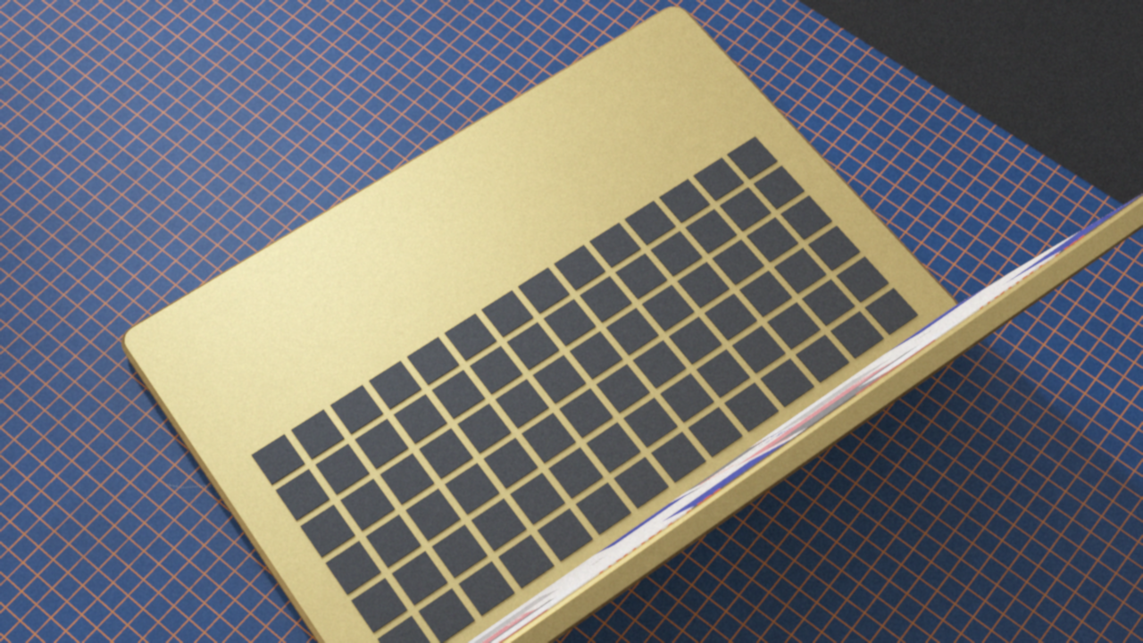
<question>From the camera, how far is point (1025, 501)? Use a full sentence.</question>
<answer>The depth of point (1025, 501) is 70.2 centimetres.</answer>
<question>Tell me the distance from the camera to point (294, 413). Use a full sentence.</question>
<answer>The distance between the camera and point (294, 413) comes out to 70.8 centimetres.</answer>
<question>depth of the laptop at pixel (557, 349)
Use a full sentence.</question>
<answer>The camera is separated from the laptop at pixel (557, 349) by 72.0 centimetres.</answer>
<question>Where along the depth axis is point (877, 204), counting from the camera? Use a full sentence.</question>
<answer>The distance from the camera to point (877, 204) is 76.7 centimetres.</answer>
<question>How far is point (352, 362) located from the laptop at pixel (557, 349)? Use a full sentence.</question>
<answer>A string stretched from point (352, 362) to the laptop at pixel (557, 349) would measure 8.6 centimetres.</answer>
<question>Along the viewing direction, how far away is point (1130, 590)? Use a full sentence.</question>
<answer>Measured from the camera, point (1130, 590) is 68.5 centimetres away.</answer>
<question>what depth is point (558, 331) at
Use a full sentence.</question>
<answer>The camera is separated from point (558, 331) by 72.4 centimetres.</answer>
